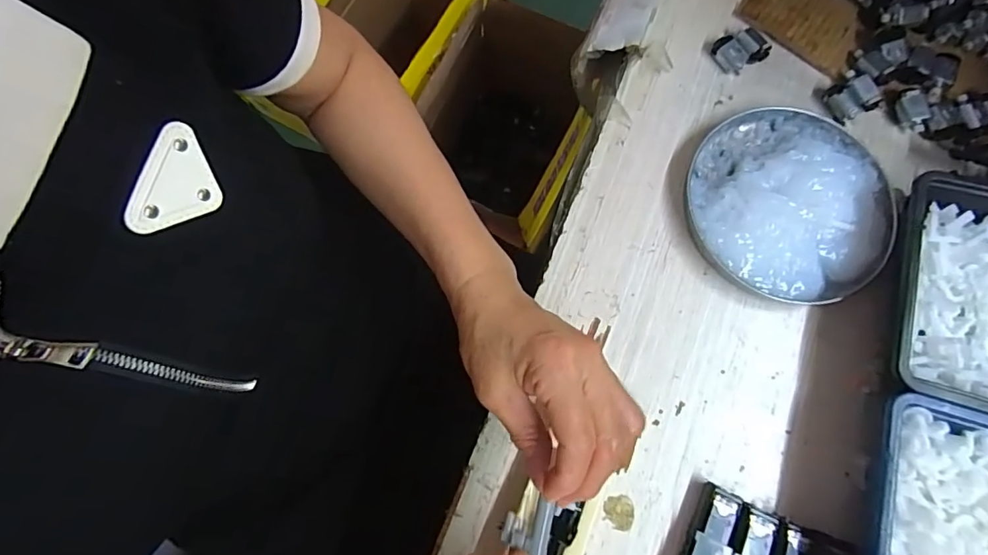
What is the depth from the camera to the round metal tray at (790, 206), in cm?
36.5
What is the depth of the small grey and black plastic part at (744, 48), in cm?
40.6
